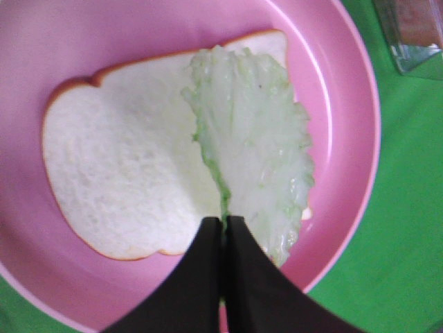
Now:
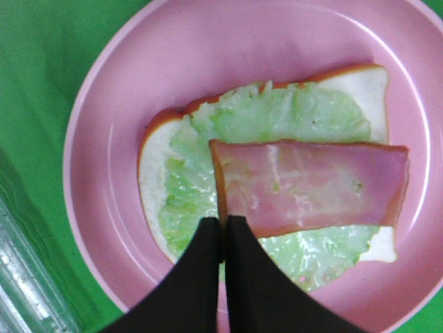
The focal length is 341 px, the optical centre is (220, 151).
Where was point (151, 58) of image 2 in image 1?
[47, 21]
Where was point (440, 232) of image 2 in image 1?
[345, 183]
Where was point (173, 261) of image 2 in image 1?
[92, 244]
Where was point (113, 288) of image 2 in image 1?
[22, 281]
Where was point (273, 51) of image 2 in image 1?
[179, 17]
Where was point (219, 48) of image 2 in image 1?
[122, 12]
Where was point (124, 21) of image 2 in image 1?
out of view
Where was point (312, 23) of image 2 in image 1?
out of view
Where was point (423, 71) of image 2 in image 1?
[316, 35]
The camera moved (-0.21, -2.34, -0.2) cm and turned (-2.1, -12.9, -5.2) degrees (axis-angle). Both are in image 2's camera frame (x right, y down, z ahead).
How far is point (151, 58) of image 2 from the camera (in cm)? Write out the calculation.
Match in image 1: (47, 21)
Lens distortion: small
Corrected for the turn = (47, 21) rotated by (2.1, 12.9, 5.2) degrees = (145, 6)
Disparity in y = 6 - 58 = -52 px
Pixels from centre = 6 - 151 = -145 px
Depth = (focal length · move down - pixels from centre · move ahead) / disparity = (341 · (-2.34) - (-145) · (-0.2)) / (-52) = (-797.94 - 29) / (-52) = -826.94 / (-52) = 15.9 cm
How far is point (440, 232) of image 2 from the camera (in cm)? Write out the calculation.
Match in image 1: (345, 183)
Lens distortion: small
Corrected for the turn = (345, 183) rotated by (2.1, 12.9, 5.2) degrees = (437, 190)
Disparity in y = 190 - 232 = -42 px
Pixels from centre = 190 - 151 = 39 px
Depth = (focal length · move down - pixels from centre · move ahead) / disparity = (341 · (-2.34) - 39 · (-0.2)) / (-42) = (-797.94 - (-7.8)) / (-42) = -790.14 / (-42) = 18.8 cm
